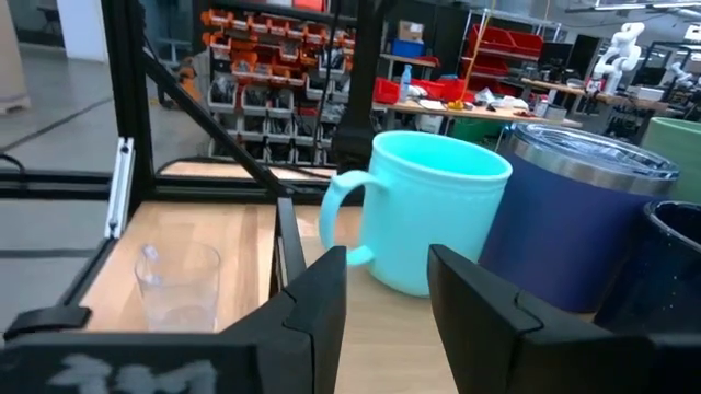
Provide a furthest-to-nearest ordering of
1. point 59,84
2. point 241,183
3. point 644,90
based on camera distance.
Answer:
point 59,84 > point 644,90 > point 241,183

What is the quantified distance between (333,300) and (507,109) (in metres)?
2.968

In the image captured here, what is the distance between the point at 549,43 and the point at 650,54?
104.0 centimetres

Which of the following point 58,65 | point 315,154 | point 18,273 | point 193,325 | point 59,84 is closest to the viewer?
point 193,325

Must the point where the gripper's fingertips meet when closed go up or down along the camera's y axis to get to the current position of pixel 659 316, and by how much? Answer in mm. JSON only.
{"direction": "down", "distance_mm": 38}

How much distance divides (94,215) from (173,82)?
187.6cm

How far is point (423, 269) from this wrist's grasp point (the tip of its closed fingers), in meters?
0.112

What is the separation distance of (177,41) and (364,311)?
228.67 inches

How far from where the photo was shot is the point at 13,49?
3.155 m

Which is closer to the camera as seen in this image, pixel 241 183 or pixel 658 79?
pixel 241 183

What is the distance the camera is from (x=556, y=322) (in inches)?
2.36

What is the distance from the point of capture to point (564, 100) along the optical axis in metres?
3.621

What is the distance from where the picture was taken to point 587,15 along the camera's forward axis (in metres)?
4.521

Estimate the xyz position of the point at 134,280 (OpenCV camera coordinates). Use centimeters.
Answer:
(-25.7, 9.8, 41.6)

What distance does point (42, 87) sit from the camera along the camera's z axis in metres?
4.165

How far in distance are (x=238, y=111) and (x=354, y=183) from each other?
206.5 cm

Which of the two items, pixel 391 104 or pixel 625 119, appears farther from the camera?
pixel 625 119

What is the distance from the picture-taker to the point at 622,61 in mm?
2894

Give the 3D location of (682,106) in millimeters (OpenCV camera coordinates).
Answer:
(3252, -900, 3445)

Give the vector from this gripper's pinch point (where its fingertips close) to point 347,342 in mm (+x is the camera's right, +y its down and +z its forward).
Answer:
(-13, 59, 83)

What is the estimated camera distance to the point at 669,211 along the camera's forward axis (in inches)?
7.92

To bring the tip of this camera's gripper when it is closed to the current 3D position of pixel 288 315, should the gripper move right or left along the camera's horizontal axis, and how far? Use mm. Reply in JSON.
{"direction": "left", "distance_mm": 22}

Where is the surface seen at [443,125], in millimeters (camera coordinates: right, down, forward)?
(1196, -957, 4634)

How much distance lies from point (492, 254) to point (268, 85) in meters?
2.066

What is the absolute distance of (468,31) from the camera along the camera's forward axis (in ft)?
14.398

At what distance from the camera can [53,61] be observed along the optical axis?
17.764 feet

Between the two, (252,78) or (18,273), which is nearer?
(18,273)
